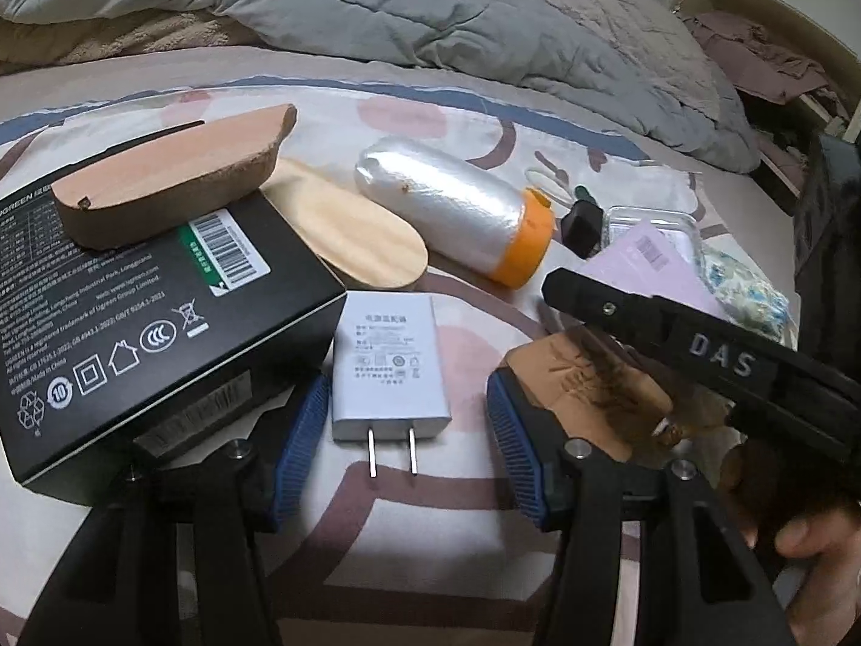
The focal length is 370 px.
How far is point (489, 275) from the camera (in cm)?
16.2
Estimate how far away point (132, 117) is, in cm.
15.4
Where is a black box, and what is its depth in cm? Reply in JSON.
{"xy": [123, 328], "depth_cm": 6.7}
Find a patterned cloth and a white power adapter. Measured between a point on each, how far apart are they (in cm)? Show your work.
Patterned cloth: at (457, 498), depth ≈ 10.3 cm
White power adapter: at (390, 364), depth ≈ 10.9 cm
Offset in the image plane ≈ 4.9 cm
Depth offset = 10.9 − 10.3 = 0.6 cm
Straight-line distance = √(offset in the image plane² + depth offset²) = √(4.9² + 0.6²) = 4.9 cm
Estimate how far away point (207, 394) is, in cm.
7.5
